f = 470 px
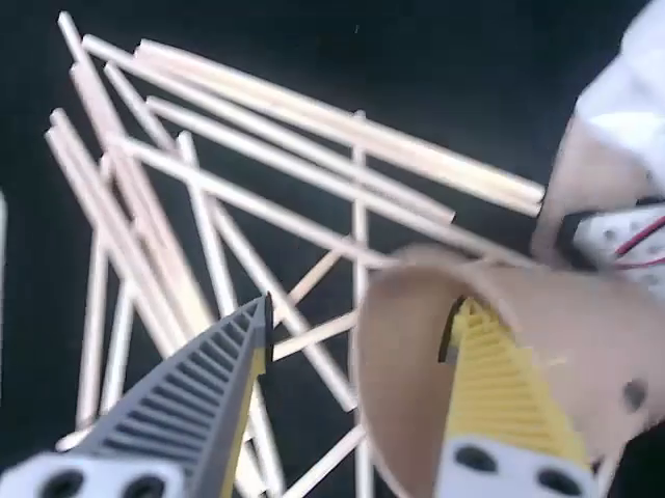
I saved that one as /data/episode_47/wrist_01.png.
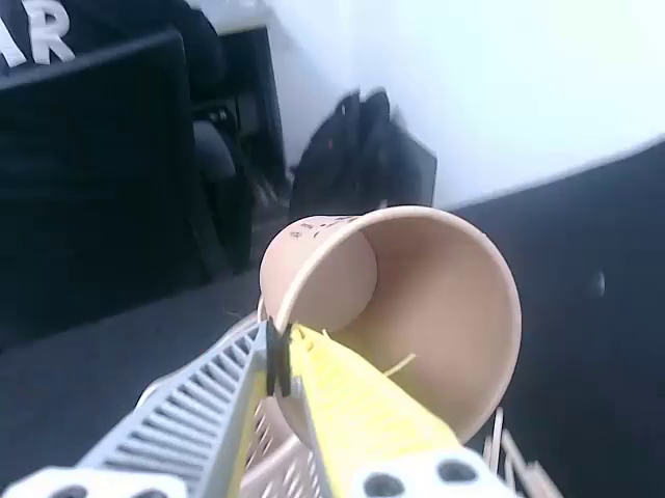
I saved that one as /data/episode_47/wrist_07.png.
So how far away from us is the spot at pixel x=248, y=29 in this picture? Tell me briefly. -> The depth of the spot at pixel x=248, y=29 is 118.6 cm.
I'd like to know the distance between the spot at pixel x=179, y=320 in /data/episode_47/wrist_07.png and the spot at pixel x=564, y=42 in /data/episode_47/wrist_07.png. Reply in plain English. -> Straight-line distance, the spot at pixel x=179, y=320 in /data/episode_47/wrist_07.png to the spot at pixel x=564, y=42 in /data/episode_47/wrist_07.png: 67.2 cm.
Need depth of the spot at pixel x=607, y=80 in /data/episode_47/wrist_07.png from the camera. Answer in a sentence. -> The spot at pixel x=607, y=80 in /data/episode_47/wrist_07.png appears at a camera distance of 66.0 cm.
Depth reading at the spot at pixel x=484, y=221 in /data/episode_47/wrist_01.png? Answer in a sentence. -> The camera sees the spot at pixel x=484, y=221 in /data/episode_47/wrist_01.png at a depth of 20.3 cm.
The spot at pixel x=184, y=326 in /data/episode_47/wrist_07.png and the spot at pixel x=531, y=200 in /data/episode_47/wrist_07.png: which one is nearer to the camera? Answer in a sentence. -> Looking at the spot at pixel x=184, y=326 in /data/episode_47/wrist_07.png and the spot at pixel x=531, y=200 in /data/episode_47/wrist_07.png, the camera sits closer to the spot at pixel x=184, y=326 in /data/episode_47/wrist_07.png.
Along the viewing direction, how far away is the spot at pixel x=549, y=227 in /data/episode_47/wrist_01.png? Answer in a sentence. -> In camera coordinates, the spot at pixel x=549, y=227 in /data/episode_47/wrist_01.png has a depth of 19.3 cm.
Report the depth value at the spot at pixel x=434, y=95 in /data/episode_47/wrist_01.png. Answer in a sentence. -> The spot at pixel x=434, y=95 in /data/episode_47/wrist_01.png has a depth from the camera of 21.6 cm.
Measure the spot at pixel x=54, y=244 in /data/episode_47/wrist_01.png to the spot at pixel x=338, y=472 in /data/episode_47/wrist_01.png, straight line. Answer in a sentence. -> The real-world distance between the spot at pixel x=54, y=244 in /data/episode_47/wrist_01.png and the spot at pixel x=338, y=472 in /data/episode_47/wrist_01.png is approximately 17.8 cm.
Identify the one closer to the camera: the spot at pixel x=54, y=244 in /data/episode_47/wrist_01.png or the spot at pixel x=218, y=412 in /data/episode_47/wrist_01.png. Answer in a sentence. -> Between the spot at pixel x=54, y=244 in /data/episode_47/wrist_01.png and the spot at pixel x=218, y=412 in /data/episode_47/wrist_01.png, the lens is nearest to the spot at pixel x=218, y=412 in /data/episode_47/wrist_01.png.
